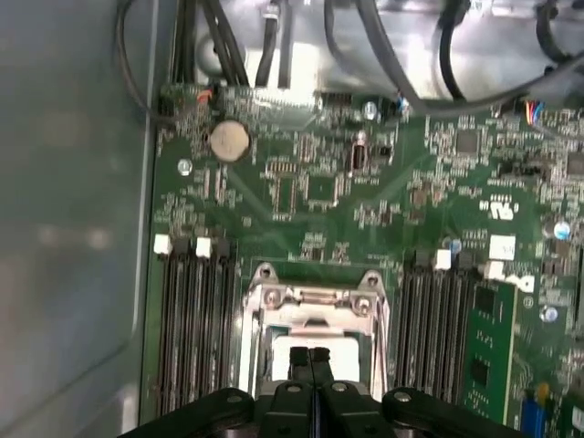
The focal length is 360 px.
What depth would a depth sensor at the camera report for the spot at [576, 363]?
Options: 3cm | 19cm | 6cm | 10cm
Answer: 19cm
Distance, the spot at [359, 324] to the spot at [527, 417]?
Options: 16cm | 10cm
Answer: 10cm
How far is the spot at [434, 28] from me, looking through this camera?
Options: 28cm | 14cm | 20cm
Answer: 20cm
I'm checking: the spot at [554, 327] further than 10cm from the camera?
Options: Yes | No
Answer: Yes
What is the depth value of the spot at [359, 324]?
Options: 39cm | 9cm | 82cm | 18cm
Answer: 18cm
